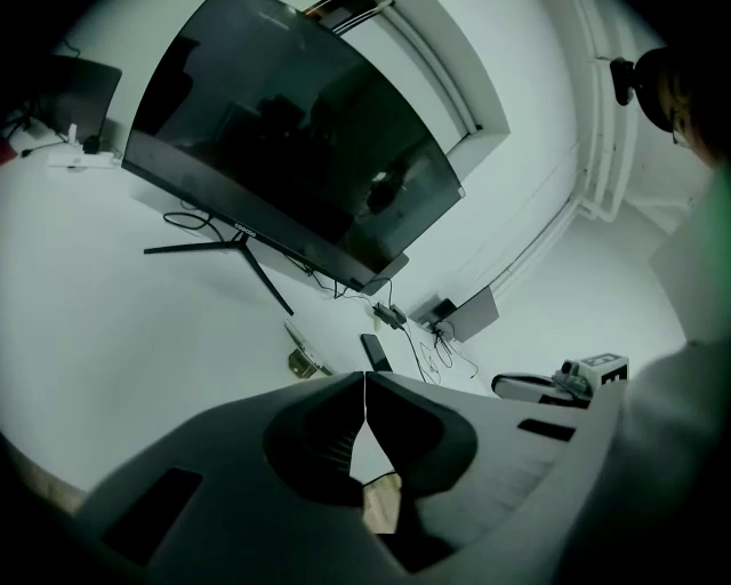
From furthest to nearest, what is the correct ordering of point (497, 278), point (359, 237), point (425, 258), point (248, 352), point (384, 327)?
point (497, 278) > point (425, 258) > point (384, 327) > point (359, 237) > point (248, 352)

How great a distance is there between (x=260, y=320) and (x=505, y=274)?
1.71 meters

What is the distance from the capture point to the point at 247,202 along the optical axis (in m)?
0.25

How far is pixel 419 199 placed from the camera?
1.046 feet

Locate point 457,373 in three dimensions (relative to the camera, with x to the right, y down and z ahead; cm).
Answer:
(60.3, 53.7, 97.6)

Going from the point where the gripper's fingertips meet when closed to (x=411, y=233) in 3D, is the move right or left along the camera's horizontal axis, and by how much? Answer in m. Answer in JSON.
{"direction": "right", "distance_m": 0.100}

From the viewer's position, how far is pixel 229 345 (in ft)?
0.74

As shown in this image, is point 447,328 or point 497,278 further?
point 497,278

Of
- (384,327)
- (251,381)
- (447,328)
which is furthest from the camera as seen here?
(447,328)

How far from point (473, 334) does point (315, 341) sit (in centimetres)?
130.4

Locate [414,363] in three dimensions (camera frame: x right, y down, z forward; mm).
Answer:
(199, 294, 643)

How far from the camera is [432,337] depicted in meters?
1.10

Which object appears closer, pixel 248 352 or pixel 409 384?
pixel 409 384

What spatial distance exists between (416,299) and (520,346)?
117.6 cm

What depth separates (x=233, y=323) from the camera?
256 millimetres

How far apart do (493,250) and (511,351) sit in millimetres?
973

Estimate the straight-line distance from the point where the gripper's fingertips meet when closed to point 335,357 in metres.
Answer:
0.30

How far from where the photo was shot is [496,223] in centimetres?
83.2

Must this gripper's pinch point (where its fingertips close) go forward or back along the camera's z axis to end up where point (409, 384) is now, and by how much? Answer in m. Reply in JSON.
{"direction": "back", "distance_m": 0.025}

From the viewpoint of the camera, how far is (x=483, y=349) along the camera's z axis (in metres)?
1.42

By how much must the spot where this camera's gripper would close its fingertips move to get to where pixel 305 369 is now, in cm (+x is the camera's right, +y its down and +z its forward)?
(-11.3, 9.0, 17.6)

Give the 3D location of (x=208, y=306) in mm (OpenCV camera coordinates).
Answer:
(-265, 29, 236)

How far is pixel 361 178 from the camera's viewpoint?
270mm

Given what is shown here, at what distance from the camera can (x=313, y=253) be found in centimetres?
35.4

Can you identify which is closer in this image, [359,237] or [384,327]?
[359,237]

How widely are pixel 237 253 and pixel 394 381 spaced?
1.465ft

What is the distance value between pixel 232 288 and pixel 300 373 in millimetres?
213
